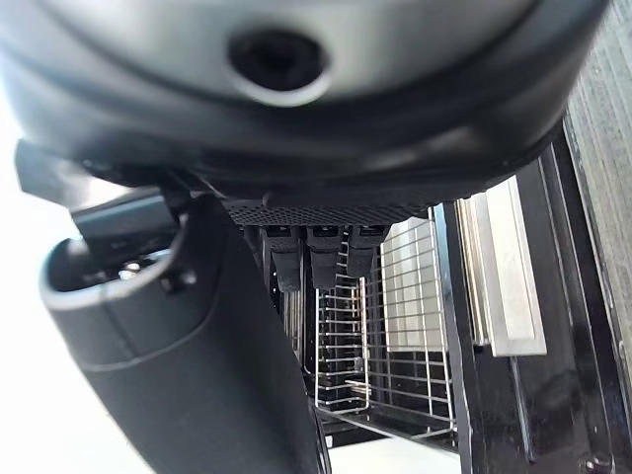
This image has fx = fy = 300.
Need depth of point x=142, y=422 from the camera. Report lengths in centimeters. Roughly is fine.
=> Around 6 centimeters.
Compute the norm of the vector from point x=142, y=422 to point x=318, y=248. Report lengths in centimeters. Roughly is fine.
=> Around 10 centimeters.
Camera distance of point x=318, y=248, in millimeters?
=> Around 149 millimeters.
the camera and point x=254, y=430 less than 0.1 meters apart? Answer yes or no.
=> Yes.
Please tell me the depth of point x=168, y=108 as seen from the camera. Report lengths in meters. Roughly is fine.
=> Around 0.05 meters.
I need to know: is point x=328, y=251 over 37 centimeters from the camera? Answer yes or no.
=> No.
